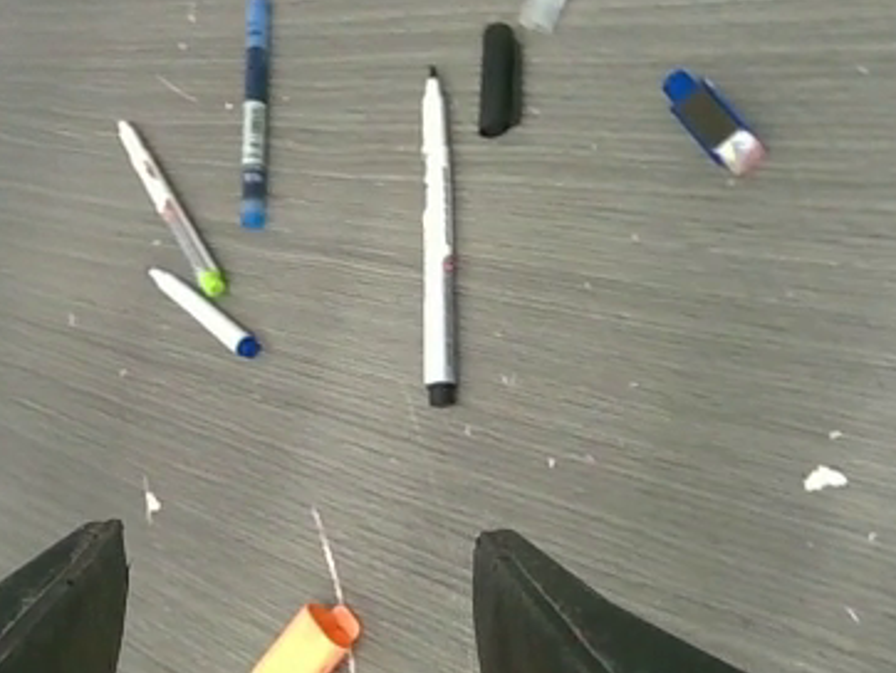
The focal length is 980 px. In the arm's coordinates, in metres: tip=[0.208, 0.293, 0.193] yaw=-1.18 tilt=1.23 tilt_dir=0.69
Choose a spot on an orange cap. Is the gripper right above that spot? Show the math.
Orange cap: at (320, 632)
Where the gripper would land: (701, 607)
Offset right in the image ≈ -0.130 m
Offset up in the image ≈ -0.004 m
Image right, in the arm's axes = (cos(yaw), sin(yaw)) = (cos(-1.18), sin(-1.18)) = (0.381, -0.925)
Image up, in the arm's axes = (-sin(yaw), cos(yaw)) = (0.925, 0.381)
Move = offset right × image right + offset up × image up = -0.130 × (0.381, -0.925) + (-0.004) × (0.925, 0.381) = (-0.053, 0.119) m
Target = tip + move = (0.208, 0.293) + (-0.053, 0.119) = (0.155, 0.412) m
Length of the move = √((-0.053)² + 0.119²) = 0.130 m
Lined up (within 0.02 m)? 0.130 ≥ 0.02, so no
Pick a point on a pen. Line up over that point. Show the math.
Pen: at (436, 137)
Where the gripper would land: (701, 607)
Offset right in the image ≈ -0.076 m
Offset up in the image ≈ 0.177 m
Image right, in the arm's axes = (cos(yaw), sin(yaw)) = (cos(-1.18), sin(-1.18)) = (0.381, -0.925)
Image up, in the arm's axes = (-sin(yaw), cos(yaw)) = (0.925, 0.381)
Move = offset right × image right + offset up × image up = -0.076 × (0.381, -0.925) + 0.177 × (0.925, 0.381) = (0.135, 0.138) m
Target = tip + move = (0.208, 0.293) + (0.135, 0.138) = (0.343, 0.431) m
Length of the move = √(0.135² + 0.138²) = 0.193 m
Already lined up (within 0.02 m)? 0.193 ≥ 0.02, so no
